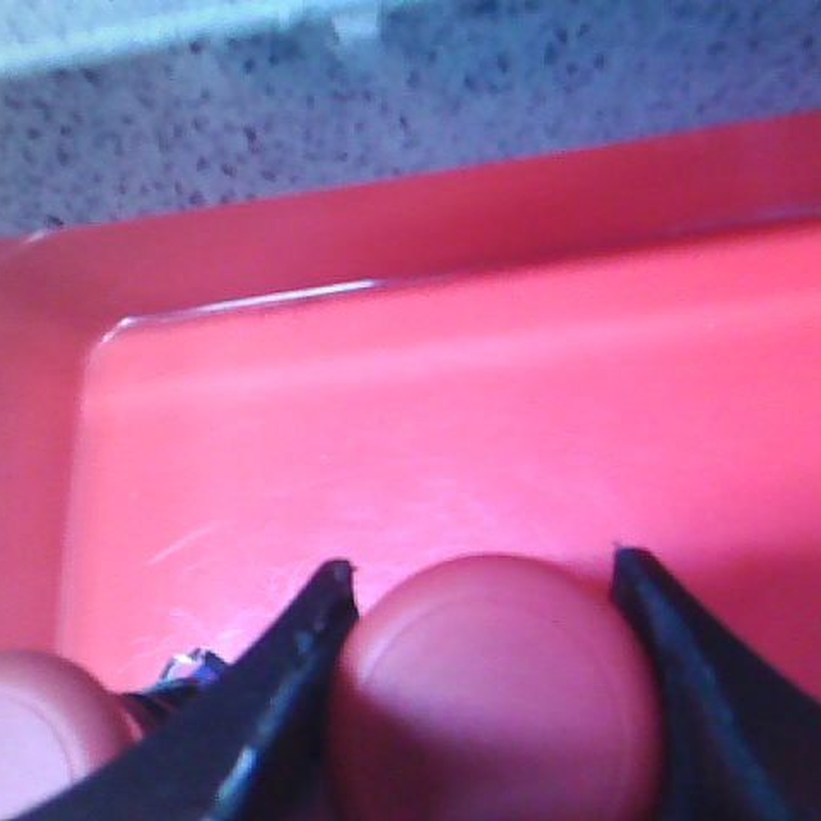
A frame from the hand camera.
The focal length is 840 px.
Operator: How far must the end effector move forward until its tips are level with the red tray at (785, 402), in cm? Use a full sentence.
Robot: In the pointing direction, the distance still to close between the jaws and the red tray at (785, 402) is 6.3 cm.
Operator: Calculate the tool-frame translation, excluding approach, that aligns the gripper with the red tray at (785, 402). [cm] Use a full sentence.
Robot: To point right at the red tray at (785, 402), I need to shift 5.9 cm to the right and 0.8 cm up.
